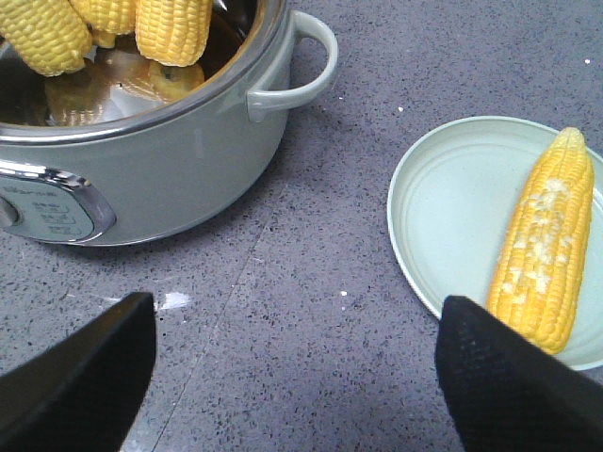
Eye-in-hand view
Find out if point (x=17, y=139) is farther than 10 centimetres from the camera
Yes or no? yes
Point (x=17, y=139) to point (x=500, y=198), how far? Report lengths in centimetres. 32.8 centimetres
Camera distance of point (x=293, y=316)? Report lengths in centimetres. 32.1 centimetres
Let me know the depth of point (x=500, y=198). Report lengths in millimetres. 372 millimetres
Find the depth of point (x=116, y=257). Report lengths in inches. 13.0 inches
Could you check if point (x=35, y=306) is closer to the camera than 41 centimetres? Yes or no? yes
